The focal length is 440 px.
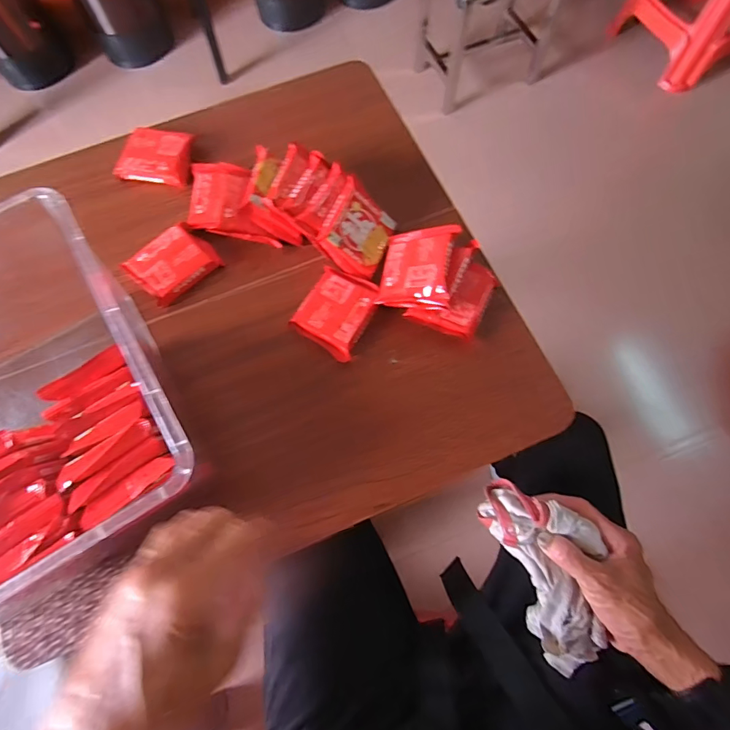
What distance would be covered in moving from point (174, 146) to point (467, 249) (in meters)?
0.394

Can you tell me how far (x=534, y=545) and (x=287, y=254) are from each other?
15.53 inches

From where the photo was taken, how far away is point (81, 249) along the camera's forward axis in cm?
34.8

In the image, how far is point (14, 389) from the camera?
0.465 meters

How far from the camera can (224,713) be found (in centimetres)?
79.8

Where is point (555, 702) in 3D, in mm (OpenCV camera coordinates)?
(161, 285, 368)

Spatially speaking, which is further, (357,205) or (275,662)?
(357,205)

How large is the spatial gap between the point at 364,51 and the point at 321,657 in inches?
64.98

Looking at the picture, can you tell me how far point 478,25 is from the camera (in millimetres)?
1423

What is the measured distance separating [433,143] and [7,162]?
133.7 cm

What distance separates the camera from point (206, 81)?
1353 mm

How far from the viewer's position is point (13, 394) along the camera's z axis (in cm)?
46.2

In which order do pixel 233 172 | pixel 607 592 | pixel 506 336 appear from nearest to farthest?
pixel 607 592
pixel 506 336
pixel 233 172

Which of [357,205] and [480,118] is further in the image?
[480,118]

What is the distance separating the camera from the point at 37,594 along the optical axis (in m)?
0.393

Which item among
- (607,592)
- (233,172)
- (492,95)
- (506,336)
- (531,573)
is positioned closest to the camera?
(607,592)

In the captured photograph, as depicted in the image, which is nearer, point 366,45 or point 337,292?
point 337,292

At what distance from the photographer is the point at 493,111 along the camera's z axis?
1396mm

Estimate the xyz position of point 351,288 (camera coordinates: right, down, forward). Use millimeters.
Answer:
(-15, -84, 475)

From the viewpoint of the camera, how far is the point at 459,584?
492mm

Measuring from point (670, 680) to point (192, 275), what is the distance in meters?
0.573

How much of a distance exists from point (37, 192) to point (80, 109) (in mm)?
1371

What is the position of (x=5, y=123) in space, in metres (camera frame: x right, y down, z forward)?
(-1.098, -0.738, 1.332)
